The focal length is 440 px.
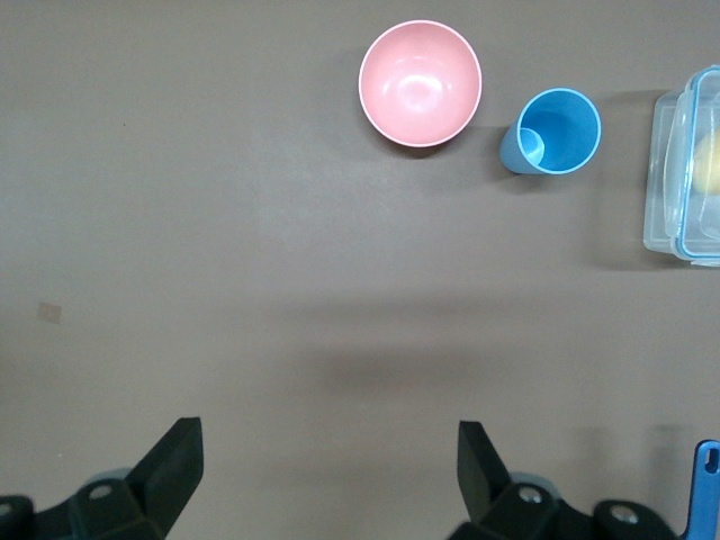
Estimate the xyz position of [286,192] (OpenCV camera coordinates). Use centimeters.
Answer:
(-9.5, -9.8, 53.9)

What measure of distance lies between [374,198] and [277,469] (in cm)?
37.7

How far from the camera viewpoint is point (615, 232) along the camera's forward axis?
0.538m

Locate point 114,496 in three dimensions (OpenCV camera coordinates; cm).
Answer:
(-6.0, 5.4, 10.4)

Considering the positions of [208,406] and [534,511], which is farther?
[208,406]

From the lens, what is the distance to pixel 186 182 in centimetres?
54.0

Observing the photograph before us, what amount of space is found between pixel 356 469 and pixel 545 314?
31.8cm

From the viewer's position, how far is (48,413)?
57.3 cm

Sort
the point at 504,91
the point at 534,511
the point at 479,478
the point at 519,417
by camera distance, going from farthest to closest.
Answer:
the point at 519,417 → the point at 504,91 → the point at 479,478 → the point at 534,511

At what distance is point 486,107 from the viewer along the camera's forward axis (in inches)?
20.68

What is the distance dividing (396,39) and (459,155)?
0.150 metres

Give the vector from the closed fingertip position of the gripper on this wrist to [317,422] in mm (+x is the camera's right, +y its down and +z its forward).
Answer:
(-48, 137, 404)

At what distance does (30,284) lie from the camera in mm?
556

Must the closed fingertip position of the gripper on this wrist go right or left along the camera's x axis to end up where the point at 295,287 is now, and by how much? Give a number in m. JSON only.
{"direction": "left", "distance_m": 0.074}

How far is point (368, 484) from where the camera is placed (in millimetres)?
576

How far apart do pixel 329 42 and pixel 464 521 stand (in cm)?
63.9

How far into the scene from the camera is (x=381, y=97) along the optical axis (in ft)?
1.661

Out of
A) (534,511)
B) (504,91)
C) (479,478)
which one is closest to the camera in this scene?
(534,511)

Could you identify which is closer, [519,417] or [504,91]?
[504,91]

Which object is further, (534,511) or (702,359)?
(702,359)

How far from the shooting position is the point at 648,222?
1.732 ft

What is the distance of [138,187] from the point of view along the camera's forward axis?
0.541 m

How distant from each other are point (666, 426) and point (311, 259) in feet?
1.674

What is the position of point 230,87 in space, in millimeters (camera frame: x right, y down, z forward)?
(-162, -225, 527)

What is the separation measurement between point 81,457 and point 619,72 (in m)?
0.845

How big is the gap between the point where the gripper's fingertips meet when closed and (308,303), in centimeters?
39.3

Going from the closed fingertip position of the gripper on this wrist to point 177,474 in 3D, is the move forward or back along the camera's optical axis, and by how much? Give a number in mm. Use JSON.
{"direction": "back", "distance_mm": 35}
